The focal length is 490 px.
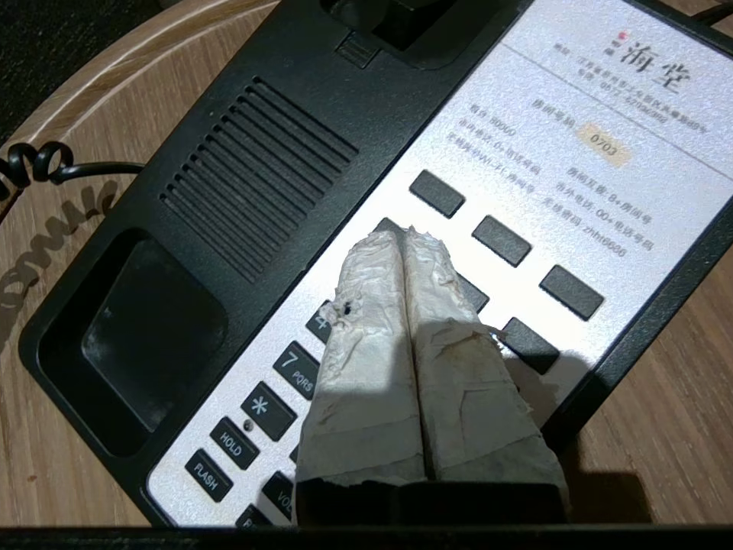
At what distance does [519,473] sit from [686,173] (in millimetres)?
102

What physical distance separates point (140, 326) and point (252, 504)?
7.2 cm

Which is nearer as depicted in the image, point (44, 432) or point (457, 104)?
point (457, 104)

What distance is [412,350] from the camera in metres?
0.09

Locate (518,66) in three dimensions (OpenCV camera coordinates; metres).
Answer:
(0.044, -0.061, 0.144)

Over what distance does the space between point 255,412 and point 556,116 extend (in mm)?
121

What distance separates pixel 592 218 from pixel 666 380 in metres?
0.07

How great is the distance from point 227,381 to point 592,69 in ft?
0.46

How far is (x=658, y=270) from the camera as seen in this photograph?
0.13 m

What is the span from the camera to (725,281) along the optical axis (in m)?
0.17

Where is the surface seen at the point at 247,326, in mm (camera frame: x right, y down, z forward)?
(-37, 16, 148)

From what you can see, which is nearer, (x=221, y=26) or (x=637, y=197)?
(x=637, y=197)

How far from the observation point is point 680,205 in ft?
0.42

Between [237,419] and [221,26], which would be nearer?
[237,419]

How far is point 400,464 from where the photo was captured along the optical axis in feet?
0.23

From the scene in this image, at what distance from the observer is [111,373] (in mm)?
171

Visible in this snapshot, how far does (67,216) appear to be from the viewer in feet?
0.70

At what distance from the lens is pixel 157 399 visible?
165 mm

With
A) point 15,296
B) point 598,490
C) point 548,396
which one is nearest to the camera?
point 548,396

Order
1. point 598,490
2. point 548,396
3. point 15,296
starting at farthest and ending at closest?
point 15,296 > point 598,490 > point 548,396

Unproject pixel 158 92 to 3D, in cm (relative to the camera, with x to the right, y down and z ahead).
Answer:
(-9.9, -8.6, 23.0)

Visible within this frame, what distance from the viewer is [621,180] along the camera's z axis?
132mm

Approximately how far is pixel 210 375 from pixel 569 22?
0.15 metres
